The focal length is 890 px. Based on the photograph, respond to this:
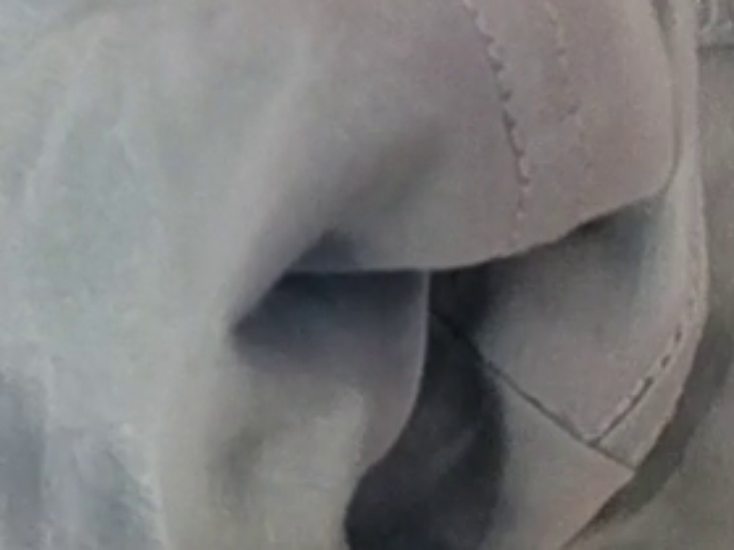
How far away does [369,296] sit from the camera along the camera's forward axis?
0.086 m

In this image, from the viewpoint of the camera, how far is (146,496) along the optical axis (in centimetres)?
10.7

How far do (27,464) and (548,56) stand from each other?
82 millimetres

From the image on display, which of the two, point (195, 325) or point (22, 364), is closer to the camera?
point (195, 325)

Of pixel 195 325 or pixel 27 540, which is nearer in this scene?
pixel 195 325

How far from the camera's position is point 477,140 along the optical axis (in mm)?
79

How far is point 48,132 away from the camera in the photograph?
0.329 ft

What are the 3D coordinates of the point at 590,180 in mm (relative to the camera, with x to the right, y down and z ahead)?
(21, -9, 83)

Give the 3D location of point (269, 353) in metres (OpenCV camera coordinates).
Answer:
(-0.009, 0.007, 0.084)

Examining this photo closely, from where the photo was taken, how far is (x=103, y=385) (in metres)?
0.105

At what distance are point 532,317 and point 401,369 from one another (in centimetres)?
1.6

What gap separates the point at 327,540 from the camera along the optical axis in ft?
0.290

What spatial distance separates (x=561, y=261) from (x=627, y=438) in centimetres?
2.1

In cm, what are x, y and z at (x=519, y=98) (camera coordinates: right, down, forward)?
(1.4, -1.6, 8.0)

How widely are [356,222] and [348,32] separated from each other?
0.055 feet

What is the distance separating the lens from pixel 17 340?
0.108 m

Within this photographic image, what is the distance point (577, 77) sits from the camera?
81mm

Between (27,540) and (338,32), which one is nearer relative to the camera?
(338,32)

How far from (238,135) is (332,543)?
4.2 cm

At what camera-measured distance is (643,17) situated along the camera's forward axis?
0.274ft

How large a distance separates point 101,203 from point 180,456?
31mm
